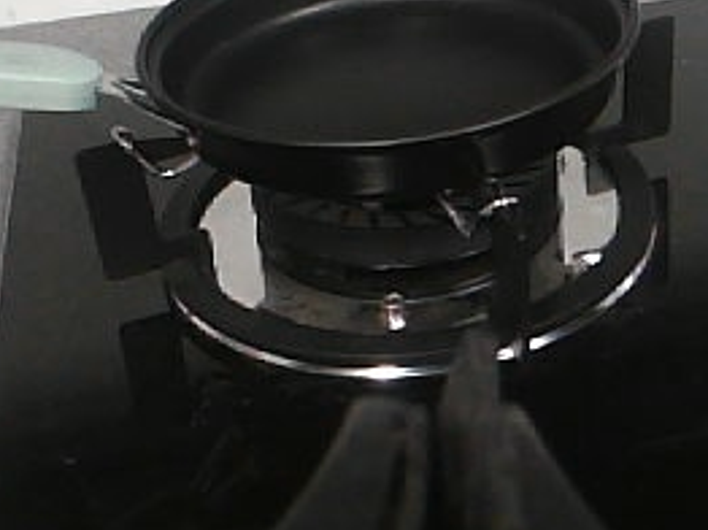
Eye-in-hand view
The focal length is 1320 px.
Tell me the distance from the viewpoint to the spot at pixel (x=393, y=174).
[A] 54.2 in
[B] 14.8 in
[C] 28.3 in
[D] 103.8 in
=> [B]
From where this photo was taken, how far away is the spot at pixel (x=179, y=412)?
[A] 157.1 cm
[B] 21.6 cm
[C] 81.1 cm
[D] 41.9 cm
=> [D]
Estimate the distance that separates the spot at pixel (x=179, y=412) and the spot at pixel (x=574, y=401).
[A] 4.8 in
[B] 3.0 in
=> [A]
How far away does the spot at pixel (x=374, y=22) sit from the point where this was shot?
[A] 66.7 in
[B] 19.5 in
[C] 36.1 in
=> [B]
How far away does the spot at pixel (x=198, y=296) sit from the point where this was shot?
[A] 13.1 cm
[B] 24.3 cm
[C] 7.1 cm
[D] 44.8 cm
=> [D]
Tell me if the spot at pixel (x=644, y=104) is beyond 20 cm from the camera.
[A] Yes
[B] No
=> [A]
